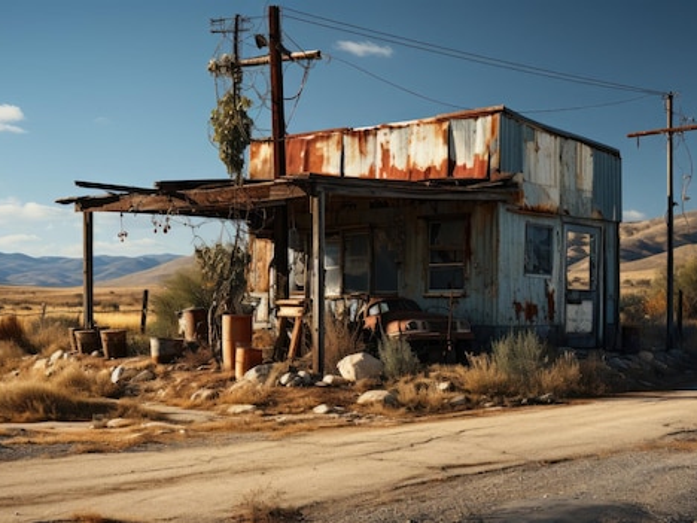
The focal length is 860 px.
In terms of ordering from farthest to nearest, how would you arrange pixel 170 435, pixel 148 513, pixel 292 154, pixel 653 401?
pixel 292 154, pixel 653 401, pixel 170 435, pixel 148 513

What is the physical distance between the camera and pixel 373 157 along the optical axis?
19.9 metres

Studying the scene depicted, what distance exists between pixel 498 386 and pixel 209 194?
6617 millimetres

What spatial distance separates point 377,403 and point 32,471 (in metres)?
5.68

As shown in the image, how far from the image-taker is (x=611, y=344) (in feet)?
67.5

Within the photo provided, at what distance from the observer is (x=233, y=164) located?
66.2ft

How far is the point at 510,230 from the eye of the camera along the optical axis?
57.4ft

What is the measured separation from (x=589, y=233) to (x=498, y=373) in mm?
7308

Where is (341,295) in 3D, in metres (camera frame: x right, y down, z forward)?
(-0.15, 0.76, 19.06)

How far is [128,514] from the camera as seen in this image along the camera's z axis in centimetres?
658

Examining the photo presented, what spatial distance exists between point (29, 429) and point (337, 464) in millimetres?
4951

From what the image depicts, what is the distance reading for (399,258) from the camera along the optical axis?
59.8 feet

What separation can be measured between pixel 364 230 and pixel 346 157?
8.10 ft

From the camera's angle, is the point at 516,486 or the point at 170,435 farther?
the point at 170,435

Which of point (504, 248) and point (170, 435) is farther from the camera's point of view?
point (504, 248)

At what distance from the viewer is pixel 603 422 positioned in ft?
37.2

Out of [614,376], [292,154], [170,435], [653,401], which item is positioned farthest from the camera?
[292,154]

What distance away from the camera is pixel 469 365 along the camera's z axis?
1563cm

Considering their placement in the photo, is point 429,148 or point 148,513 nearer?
point 148,513

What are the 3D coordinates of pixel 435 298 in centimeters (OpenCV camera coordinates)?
(180, 77, 1769)

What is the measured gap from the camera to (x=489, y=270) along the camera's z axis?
17239mm

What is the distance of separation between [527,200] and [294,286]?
5765 mm

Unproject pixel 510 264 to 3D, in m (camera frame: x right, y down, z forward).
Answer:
(3.29, 0.06, 17.47)
